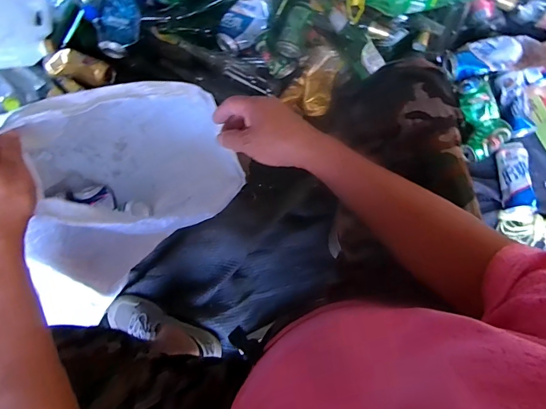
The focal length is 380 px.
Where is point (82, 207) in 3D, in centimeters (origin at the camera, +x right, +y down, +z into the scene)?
(-24.9, 0.4, 49.6)

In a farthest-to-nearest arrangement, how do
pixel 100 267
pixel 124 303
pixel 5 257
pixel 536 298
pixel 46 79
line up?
pixel 46 79 → pixel 124 303 → pixel 100 267 → pixel 5 257 → pixel 536 298

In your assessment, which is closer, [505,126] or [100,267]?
[100,267]

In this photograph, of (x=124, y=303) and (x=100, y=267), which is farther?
(x=124, y=303)

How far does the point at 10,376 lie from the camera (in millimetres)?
312

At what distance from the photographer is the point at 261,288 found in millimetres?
903

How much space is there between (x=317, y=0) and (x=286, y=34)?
0.400 feet

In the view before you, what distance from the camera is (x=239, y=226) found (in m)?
0.886

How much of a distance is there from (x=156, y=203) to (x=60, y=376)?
501 millimetres

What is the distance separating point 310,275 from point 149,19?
0.758 meters

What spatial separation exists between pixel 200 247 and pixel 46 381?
52.9cm

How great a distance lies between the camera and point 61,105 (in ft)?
1.568

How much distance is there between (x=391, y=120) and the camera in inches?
17.54

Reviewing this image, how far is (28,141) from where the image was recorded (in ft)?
1.695

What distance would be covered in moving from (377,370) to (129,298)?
68.9 centimetres

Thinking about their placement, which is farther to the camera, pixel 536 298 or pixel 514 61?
pixel 514 61

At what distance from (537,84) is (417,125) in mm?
707

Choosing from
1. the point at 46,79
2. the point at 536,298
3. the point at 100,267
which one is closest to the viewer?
the point at 536,298

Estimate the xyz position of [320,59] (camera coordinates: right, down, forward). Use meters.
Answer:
(0.108, -0.335, 0.874)

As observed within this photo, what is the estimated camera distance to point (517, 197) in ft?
2.906

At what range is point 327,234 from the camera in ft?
2.995

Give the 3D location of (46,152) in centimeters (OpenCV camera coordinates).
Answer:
(-46.8, -10.8, 78.0)

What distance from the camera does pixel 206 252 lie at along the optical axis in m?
0.866
